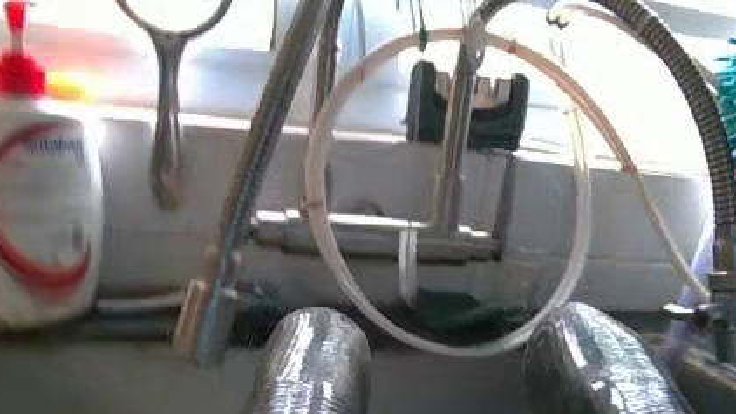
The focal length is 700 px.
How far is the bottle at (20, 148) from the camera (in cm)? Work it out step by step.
Actual size ≈ 18.5 cm
Opposite edges: (20, 2), (20, 327)
Apparent size = 327 - 2 = 325 px
Distance from the camera = focal length * actual size / apparent size = 700 * 18.5 / 325 = 39.8 cm
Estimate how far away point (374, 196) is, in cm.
50.6
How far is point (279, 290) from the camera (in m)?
0.48
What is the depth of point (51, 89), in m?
0.43
